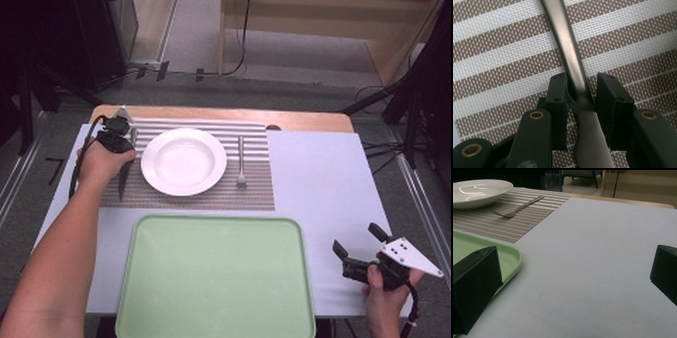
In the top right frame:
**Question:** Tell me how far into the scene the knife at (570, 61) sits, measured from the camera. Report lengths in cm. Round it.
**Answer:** 11 centimeters

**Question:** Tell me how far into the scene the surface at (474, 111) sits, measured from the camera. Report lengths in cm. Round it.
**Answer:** 11 centimeters

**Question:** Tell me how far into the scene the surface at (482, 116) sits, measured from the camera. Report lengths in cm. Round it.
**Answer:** 11 centimeters

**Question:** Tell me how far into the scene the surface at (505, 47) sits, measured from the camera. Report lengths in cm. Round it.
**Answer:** 11 centimeters

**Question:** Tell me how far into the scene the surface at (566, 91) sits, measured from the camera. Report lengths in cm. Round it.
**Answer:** 9 centimeters

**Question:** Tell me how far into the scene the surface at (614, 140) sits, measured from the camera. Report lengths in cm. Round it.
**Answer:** 8 centimeters

